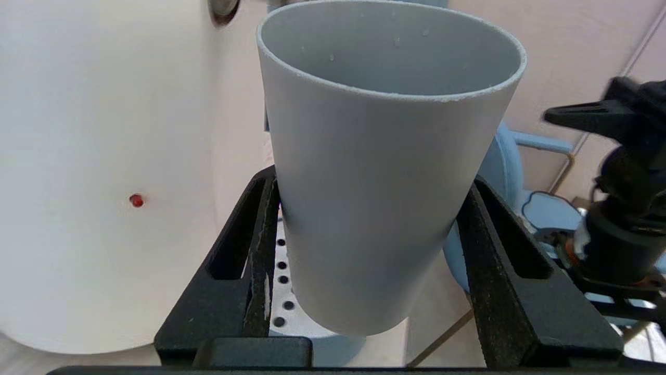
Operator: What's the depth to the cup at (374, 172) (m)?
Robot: The depth is 0.087 meters.
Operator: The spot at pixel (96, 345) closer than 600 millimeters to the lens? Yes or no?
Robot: yes
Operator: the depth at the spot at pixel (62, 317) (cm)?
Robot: Looks like 23.0 centimeters.
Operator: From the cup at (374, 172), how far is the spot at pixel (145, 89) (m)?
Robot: 0.136 meters or so.
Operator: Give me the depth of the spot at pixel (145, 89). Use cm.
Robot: Close to 16.3 centimeters.
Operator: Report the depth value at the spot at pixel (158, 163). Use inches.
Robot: Estimated at 7.3 inches.
